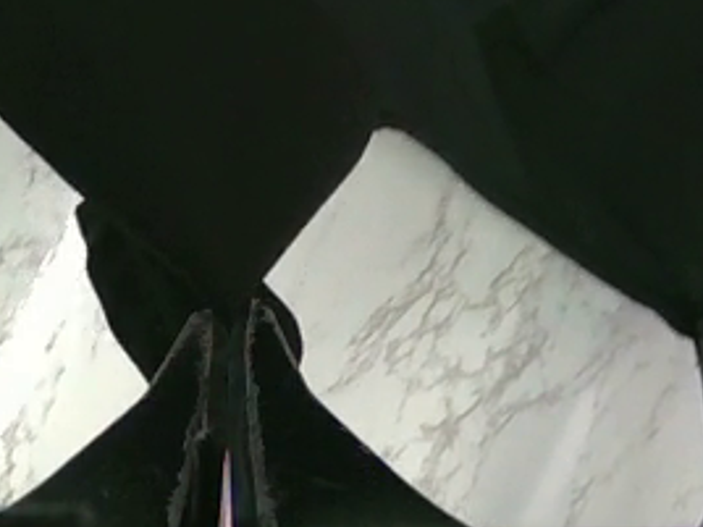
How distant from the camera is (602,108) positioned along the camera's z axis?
535 mm

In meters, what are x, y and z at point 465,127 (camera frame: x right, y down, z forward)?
(0.049, -0.060, 0.456)

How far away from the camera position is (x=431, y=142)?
0.45 metres

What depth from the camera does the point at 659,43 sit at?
0.55m

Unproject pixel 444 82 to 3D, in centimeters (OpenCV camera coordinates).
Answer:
(3.8, -7.7, 43.8)

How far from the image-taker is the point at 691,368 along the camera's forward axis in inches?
27.98

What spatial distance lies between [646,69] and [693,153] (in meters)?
0.08

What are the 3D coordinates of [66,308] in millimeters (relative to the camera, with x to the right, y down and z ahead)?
(-98, 15, 348)

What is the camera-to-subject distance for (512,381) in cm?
56.4

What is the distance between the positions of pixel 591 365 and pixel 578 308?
4.8cm

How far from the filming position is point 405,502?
8.4 centimetres

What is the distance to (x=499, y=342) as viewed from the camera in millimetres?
541

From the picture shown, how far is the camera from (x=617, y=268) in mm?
582

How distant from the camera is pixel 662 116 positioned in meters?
0.58
